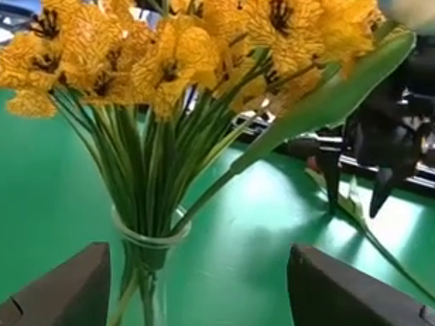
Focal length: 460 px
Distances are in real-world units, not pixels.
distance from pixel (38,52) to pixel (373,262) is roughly 48.4cm
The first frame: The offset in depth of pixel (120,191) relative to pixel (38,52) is 8.5cm.
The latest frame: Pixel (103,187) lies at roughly 52.6cm from the camera.
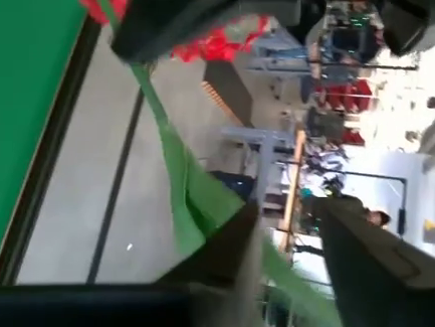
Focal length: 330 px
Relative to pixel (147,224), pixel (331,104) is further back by 177.3cm.
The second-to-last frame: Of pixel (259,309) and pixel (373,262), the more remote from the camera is pixel (373,262).
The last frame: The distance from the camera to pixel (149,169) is 227.3cm.
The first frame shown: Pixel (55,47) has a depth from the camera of 13.8cm.
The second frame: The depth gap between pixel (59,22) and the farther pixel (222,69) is 260.4cm.
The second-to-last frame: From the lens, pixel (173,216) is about 23.7cm away.
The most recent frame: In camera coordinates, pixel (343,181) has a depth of 394.1cm.
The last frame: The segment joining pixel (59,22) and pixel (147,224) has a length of 198.1cm.
